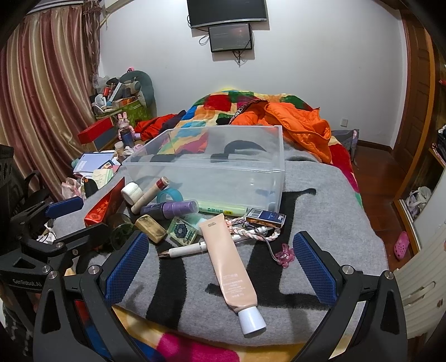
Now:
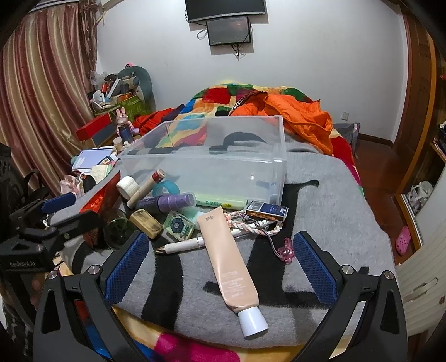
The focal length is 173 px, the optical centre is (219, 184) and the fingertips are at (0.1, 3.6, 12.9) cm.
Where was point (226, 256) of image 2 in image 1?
[226, 259]
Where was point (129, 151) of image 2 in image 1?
[132, 157]
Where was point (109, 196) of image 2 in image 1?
[114, 201]
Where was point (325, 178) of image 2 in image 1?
[321, 186]
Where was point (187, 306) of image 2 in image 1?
[190, 306]
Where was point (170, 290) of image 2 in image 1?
[173, 291]
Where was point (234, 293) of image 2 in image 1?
[234, 294]
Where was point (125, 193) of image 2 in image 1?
[129, 199]
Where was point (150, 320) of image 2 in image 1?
[154, 320]
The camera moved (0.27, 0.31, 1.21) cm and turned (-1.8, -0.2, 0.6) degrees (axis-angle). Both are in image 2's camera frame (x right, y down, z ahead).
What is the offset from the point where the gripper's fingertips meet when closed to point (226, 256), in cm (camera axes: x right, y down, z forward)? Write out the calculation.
Match in image 1: (226, 259)
Lens distortion: small
With the camera's turn undone = (226, 259) rotated by (1.8, 0.2, -0.6) degrees = (227, 253)
Parallax in y = 253 - 256 = -3 px, too small to triangulate
Depth: about 15.6 cm
Right of the camera: about 0.6 cm
Down from the camera: about 6.9 cm
From the fingertips = (right, down, depth) - fingertips = (0.6, 6.9, 15.6) - (0.1, 3.6, 12.9) = (0.5, 3.3, 2.7) cm
Would the fingertips close on that exact spot? no
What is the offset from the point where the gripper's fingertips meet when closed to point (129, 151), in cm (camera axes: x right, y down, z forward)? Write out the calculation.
Match in image 1: (132, 157)
Lens distortion: too large to triangulate
Depth: about 27.1 cm
Right of the camera: about -15.9 cm
Down from the camera: about -6.0 cm
From the fingertips = (right, down, depth) - fingertips = (-15.9, -6.0, 27.1) - (0.1, 3.6, 12.9) = (-16.0, -9.6, 14.2) cm
Would the fingertips close on that exact spot? no
